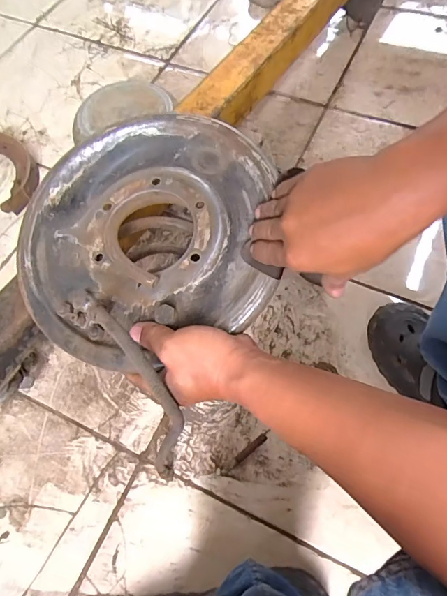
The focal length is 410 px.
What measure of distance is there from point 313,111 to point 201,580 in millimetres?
878

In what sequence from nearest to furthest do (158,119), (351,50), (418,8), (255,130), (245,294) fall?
1. (245,294)
2. (158,119)
3. (255,130)
4. (351,50)
5. (418,8)

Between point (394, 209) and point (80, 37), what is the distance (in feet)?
3.50

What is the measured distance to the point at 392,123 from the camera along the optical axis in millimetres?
869

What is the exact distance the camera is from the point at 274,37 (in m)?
0.73

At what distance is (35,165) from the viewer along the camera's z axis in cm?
81.5

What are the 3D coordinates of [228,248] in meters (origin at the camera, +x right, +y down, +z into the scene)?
(0.005, -0.049, 0.398)

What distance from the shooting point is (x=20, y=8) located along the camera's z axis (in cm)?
104.9

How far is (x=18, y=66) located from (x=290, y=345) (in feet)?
2.94

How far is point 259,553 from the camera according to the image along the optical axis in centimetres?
53.2

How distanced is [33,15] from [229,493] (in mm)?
1209

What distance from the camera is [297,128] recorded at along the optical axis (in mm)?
877

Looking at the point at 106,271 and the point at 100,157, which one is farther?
the point at 100,157

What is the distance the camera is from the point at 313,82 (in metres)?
0.93

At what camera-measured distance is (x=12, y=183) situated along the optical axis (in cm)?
78.3

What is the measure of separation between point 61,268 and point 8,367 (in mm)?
207

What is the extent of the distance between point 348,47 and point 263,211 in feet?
2.76

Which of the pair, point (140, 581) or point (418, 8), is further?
point (418, 8)

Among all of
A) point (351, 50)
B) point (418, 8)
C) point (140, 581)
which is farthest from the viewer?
point (418, 8)

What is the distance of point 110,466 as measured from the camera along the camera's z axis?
0.58 m

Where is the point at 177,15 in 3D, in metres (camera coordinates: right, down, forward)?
(-0.118, -0.716, 1.038)

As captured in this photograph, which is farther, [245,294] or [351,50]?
[351,50]

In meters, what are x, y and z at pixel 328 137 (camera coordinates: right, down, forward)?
(0.217, -0.331, 0.845)
